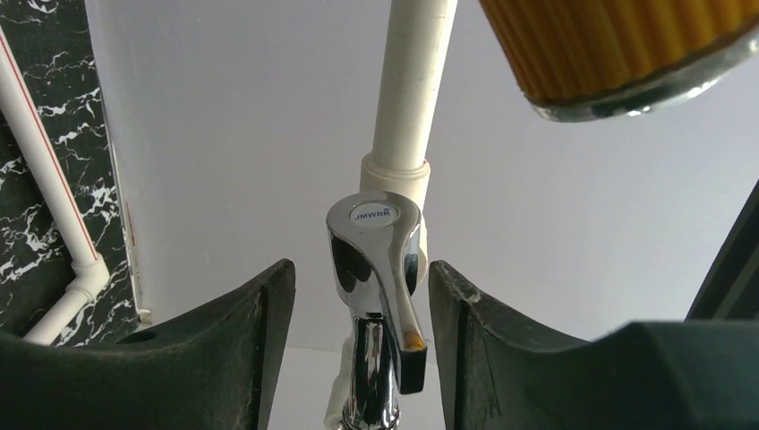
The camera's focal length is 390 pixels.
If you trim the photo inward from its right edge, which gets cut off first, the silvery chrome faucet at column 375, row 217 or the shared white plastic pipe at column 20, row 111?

the silvery chrome faucet

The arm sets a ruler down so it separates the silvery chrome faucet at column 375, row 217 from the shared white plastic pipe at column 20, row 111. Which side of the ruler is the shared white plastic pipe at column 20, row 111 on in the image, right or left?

left

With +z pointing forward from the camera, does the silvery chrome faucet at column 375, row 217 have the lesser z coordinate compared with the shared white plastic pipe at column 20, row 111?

yes

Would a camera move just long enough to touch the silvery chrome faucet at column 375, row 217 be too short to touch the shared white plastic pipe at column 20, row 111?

yes

